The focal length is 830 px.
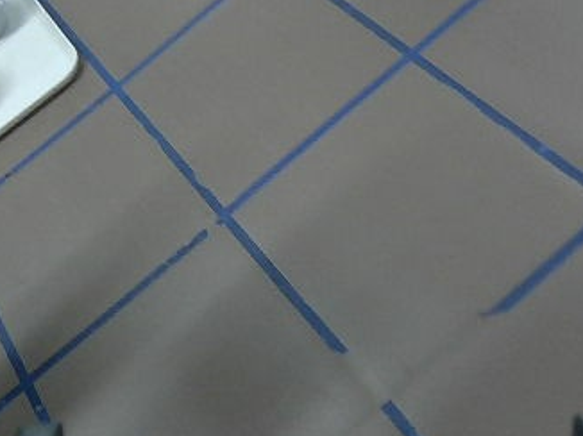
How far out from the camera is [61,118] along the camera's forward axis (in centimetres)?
93.0

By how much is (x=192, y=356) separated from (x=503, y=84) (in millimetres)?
367

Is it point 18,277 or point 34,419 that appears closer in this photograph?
point 34,419

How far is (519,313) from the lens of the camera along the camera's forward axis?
65.0 centimetres

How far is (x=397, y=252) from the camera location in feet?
2.323

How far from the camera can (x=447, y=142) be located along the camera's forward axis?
744 mm

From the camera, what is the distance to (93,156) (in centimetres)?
88.4

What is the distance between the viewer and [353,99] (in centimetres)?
80.3

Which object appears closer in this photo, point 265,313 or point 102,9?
point 265,313

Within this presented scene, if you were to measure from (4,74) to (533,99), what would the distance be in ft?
2.063

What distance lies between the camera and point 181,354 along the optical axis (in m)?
0.733

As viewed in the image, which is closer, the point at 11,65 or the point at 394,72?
the point at 394,72

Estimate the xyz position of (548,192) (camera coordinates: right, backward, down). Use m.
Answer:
(0.209, -0.689, -0.022)

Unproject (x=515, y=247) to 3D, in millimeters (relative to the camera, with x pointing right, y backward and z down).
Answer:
(178, -676, 23)

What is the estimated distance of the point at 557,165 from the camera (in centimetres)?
69.8

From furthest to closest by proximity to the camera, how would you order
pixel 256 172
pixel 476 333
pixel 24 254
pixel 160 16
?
pixel 160 16, pixel 24 254, pixel 256 172, pixel 476 333

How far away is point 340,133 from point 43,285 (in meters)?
0.329

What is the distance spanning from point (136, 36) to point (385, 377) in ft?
1.677

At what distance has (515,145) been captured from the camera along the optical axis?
0.719 meters

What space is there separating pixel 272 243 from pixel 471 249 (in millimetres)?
176

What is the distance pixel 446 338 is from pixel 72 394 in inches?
13.14

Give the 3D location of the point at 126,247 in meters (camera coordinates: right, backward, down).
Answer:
(-0.161, -0.811, 0.029)

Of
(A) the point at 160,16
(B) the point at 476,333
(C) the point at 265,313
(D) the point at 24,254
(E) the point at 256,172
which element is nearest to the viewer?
(B) the point at 476,333
